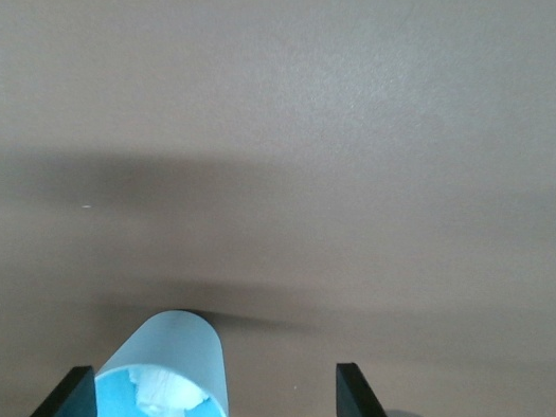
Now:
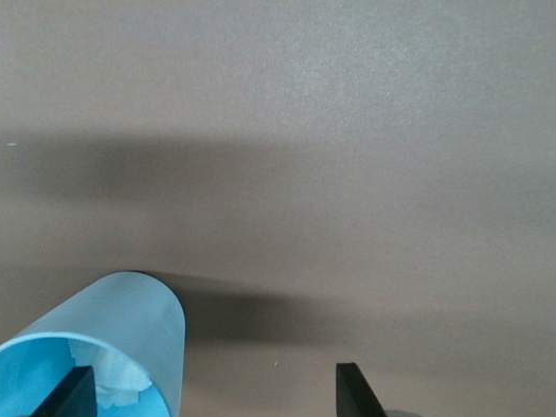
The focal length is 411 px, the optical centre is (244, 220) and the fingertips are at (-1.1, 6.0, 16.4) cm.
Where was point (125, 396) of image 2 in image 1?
[174, 413]
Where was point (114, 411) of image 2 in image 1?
out of view
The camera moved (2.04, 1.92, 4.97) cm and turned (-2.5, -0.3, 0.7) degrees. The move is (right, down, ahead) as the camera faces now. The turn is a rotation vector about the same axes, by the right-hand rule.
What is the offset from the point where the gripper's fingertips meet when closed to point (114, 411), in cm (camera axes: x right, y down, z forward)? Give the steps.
In image 1: out of view, so can't triangulate
Estimated depth ≈ 19.5 cm
Right of the camera = (x - centre x) × depth / focal length = (114 - 244) × 19.5 / 411 = -6.2 cm
Down from the camera = (y - centre y) × depth / focal length = (411 - 220) × 19.5 / 411 = 9.1 cm
Offset = (right, down, depth) - fingertips = (-6.2, 9.1, 19.5) - (-1.1, 6.0, 16.4) = (-5.1, 3.1, 3.1) cm
Between the fingers? no
